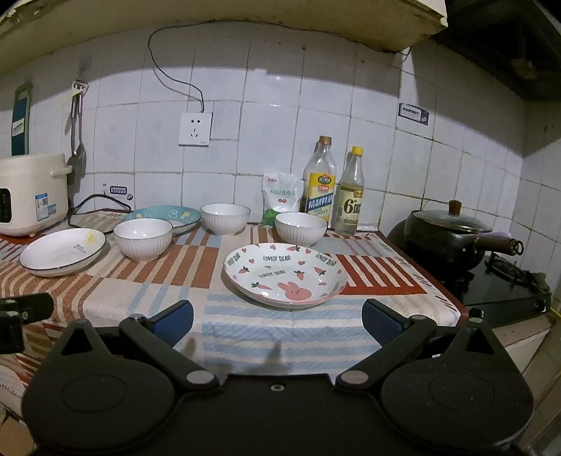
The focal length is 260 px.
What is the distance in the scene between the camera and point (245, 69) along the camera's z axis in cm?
58.5

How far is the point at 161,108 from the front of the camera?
600mm

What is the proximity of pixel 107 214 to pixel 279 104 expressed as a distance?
58.5 centimetres

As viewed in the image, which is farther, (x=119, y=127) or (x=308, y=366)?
(x=119, y=127)

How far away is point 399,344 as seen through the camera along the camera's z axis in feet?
0.228

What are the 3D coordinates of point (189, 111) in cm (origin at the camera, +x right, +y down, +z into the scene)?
(-23.5, -35.7, 61.4)

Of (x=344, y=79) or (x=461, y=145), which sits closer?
(x=344, y=79)

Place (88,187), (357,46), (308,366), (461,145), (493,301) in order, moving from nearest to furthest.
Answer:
(308,366) → (493,301) → (357,46) → (88,187) → (461,145)

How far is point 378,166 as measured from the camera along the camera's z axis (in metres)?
0.718

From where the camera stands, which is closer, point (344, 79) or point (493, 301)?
point (493, 301)

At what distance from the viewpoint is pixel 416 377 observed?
5.2 cm

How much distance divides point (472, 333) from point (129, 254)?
0.480 m

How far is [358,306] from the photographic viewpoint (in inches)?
15.08

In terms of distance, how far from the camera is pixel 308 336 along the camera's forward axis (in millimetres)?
344

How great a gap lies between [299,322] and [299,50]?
0.679 meters

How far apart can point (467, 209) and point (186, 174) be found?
3.255 feet

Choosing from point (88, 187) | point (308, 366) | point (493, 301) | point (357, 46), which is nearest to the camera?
point (308, 366)

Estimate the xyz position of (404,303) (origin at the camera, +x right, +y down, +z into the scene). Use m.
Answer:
(0.221, 0.103, 0.404)

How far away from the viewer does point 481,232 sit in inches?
19.54

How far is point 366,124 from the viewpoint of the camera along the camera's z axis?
0.669 meters

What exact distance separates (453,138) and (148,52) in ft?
3.300

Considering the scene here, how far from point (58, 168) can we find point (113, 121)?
0.212 meters

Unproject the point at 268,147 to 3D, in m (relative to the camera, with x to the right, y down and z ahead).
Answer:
(-0.022, -0.260, 0.675)
